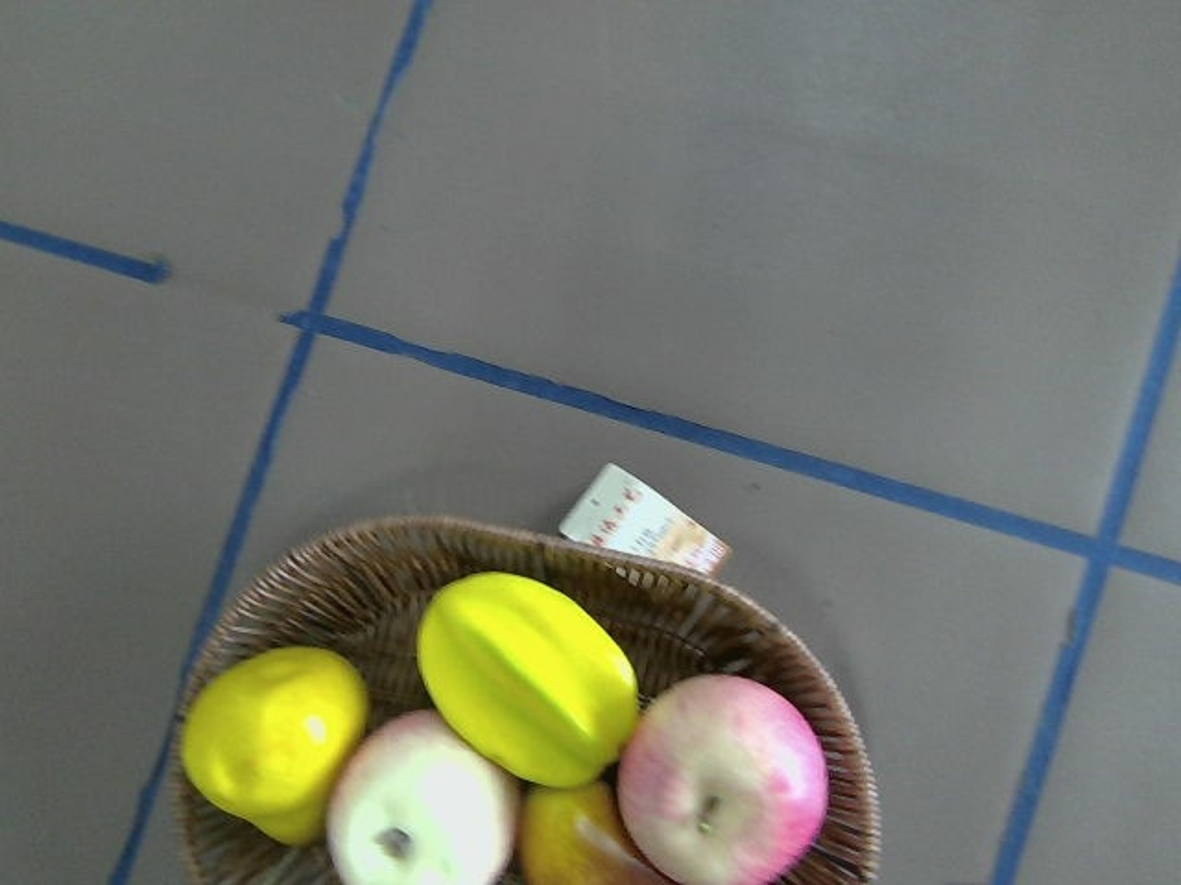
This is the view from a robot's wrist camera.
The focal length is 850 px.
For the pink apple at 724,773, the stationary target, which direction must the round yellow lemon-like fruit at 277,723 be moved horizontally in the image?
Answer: right
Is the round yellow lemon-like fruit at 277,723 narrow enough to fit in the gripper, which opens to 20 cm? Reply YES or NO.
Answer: YES
